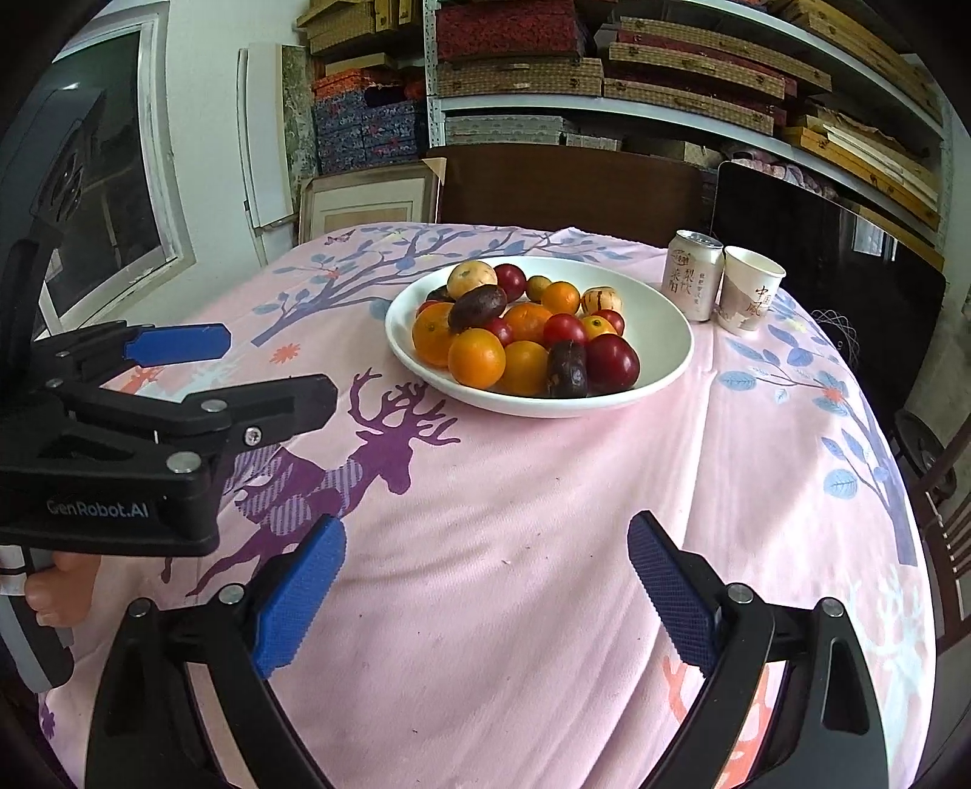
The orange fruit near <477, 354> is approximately 33 millimeters in width.
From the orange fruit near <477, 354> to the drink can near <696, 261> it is 262 millimeters.
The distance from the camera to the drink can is 308 millimeters.
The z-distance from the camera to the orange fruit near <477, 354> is 210 millimeters.
